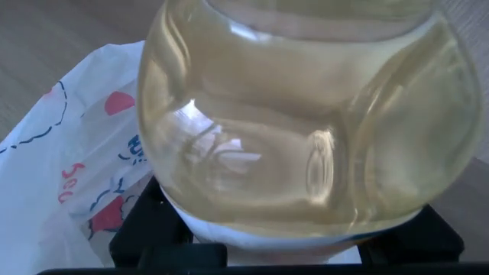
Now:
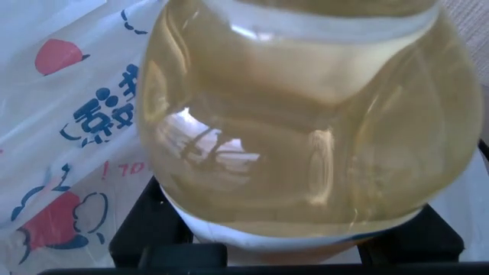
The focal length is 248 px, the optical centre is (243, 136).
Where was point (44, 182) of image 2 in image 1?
[110, 187]
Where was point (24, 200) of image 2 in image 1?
[98, 198]
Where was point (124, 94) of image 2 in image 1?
hidden
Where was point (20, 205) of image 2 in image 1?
[95, 201]
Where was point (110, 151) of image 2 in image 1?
[149, 167]
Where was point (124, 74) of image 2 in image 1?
hidden
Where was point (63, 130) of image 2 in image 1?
[120, 153]
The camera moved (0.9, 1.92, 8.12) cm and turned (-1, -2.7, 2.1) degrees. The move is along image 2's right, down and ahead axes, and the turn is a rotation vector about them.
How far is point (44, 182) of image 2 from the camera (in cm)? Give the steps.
Match in image 1: (110, 187)
Lens distortion: small
Corrected for the turn = (110, 187) rotated by (1, 2.7, -2.1) degrees = (127, 186)
Disparity in x = 127 − 44 = 83 px
Pixels from centre = 127 − 243 = -116 px
Depth = (focal length × move right − pixels from centre × move ahead) / disparity = (248 × 0.9 − (-116) × 8.12) / 83 = (223.2 − (-941.92)) / 83 = 1165.12 / 83 = 14.0 cm
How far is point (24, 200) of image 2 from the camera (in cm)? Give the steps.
Match in image 1: (98, 198)
Lens distortion: small
Corrected for the turn = (98, 198) rotated by (1, 2.7, -2.1) degrees = (116, 197)
Disparity in x = 116 − 24 = 92 px
Pixels from centre = 116 − 243 = -127 px
Depth = (focal length × move right − pixels from centre × move ahead) / disparity = (248 × 0.9 − (-127) × 8.12) / 92 = (223.2 − (-1031.24)) / 92 = 1254.44 / 92 = 13.6 cm
